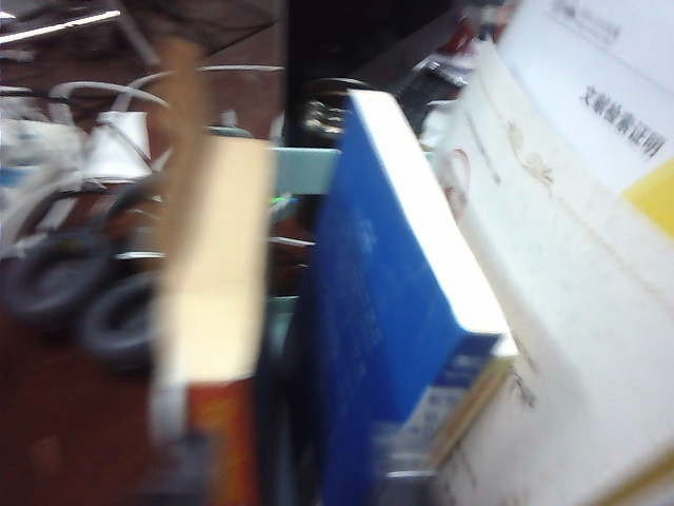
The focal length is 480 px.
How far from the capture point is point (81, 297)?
1.266 feet

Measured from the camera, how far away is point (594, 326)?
16.0 cm

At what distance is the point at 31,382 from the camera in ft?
1.218

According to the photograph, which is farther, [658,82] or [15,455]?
[15,455]

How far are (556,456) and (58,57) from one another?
0.892 meters

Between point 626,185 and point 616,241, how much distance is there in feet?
0.157

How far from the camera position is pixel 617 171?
0.635ft

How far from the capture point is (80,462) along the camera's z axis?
0.329 m

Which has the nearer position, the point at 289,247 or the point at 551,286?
the point at 551,286

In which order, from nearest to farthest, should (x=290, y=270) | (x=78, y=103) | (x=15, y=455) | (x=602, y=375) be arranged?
(x=602, y=375) < (x=15, y=455) < (x=290, y=270) < (x=78, y=103)

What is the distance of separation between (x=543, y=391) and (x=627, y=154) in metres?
0.099

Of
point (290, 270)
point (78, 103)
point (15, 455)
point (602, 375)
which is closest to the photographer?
point (602, 375)

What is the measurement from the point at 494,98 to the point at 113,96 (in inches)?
24.85

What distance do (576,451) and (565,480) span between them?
1.3 cm

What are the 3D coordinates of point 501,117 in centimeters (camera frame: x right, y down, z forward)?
(7.0, -6.1, 21.5)

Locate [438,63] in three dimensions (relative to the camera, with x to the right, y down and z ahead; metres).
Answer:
(0.190, -0.390, 0.982)

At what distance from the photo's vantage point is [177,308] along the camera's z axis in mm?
143

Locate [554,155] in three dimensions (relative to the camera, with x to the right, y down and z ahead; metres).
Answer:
(0.079, -0.037, 0.181)

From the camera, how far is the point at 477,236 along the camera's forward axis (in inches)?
8.78

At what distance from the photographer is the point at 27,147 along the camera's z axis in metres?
0.517

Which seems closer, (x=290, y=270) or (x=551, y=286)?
(x=551, y=286)

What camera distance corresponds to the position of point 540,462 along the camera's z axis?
0.179m

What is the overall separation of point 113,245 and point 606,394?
0.410 metres
